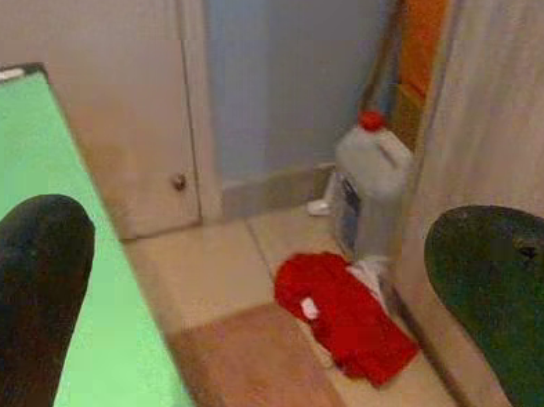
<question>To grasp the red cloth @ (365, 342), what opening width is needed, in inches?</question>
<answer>4.7 in</answer>
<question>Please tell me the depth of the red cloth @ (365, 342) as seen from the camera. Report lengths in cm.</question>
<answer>89.7 cm</answer>
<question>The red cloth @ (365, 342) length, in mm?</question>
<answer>263 mm</answer>
